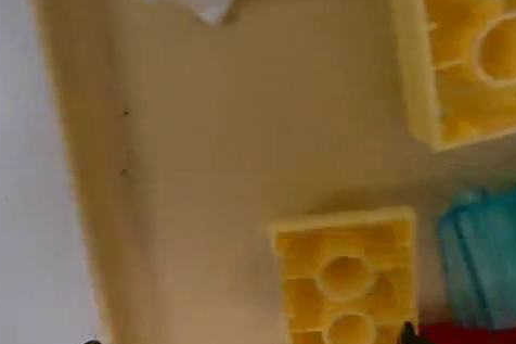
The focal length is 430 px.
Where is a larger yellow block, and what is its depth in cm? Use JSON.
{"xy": [504, 47], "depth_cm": 8.1}
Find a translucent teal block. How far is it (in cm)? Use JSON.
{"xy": [515, 253], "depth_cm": 10.5}
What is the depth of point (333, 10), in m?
0.10
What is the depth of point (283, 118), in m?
0.11
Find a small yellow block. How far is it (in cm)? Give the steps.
Position in the image: (351, 303)
Opposite edges: (283, 306), (415, 294)
Apparent size = sqrt((415 - 283)**2 + (306 - 294)**2) = 133 px
Real size ~ 3.2 cm
Depth = focal length * real size / apparent size = 430 * 3.2 / 133 = 10.3 cm
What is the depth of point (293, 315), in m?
0.11
